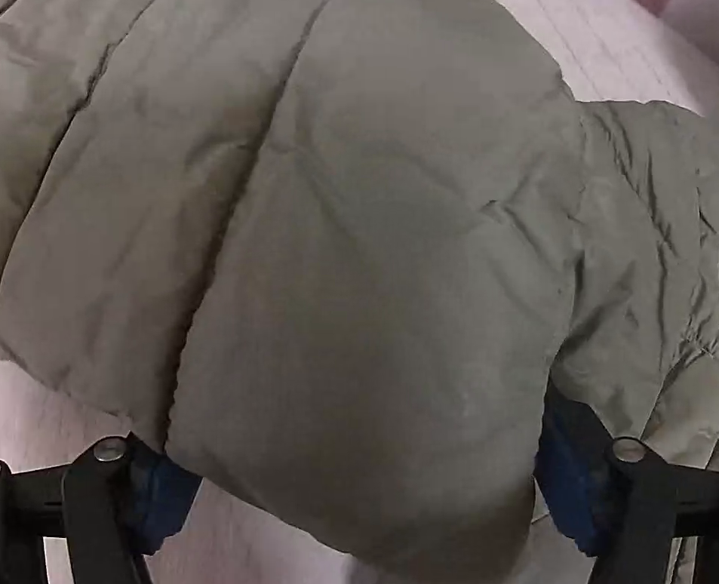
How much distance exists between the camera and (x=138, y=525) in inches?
2.45

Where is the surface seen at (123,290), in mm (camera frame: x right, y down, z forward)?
(-54, 1, 98)

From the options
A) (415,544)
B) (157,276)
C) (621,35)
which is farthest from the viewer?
(621,35)

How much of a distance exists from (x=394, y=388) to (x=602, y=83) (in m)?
0.20

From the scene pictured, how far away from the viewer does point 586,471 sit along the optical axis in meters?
0.07

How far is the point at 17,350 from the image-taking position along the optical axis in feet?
0.31

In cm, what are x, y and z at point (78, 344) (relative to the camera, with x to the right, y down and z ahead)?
(-6.6, 1.4, 9.5)

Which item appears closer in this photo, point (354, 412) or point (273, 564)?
point (354, 412)

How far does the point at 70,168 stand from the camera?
0.11m

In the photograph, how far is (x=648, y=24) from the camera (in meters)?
0.24

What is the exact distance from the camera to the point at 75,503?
60 mm

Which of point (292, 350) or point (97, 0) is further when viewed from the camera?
point (97, 0)

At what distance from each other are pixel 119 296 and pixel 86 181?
3.5 cm

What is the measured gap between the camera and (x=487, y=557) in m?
0.08

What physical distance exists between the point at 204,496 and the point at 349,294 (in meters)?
0.07

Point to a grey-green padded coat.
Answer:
[711,256]

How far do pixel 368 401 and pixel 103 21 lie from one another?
0.15 meters

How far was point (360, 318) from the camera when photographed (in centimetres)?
8.4
